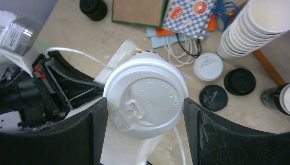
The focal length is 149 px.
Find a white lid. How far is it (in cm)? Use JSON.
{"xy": [208, 66], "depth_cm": 47.4}
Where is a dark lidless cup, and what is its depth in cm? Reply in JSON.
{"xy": [278, 98], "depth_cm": 37.6}
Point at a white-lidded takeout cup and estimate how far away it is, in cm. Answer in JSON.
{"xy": [147, 96], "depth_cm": 14.4}
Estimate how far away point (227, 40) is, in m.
0.376
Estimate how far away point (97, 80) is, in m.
0.287
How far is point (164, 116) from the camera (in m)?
0.152
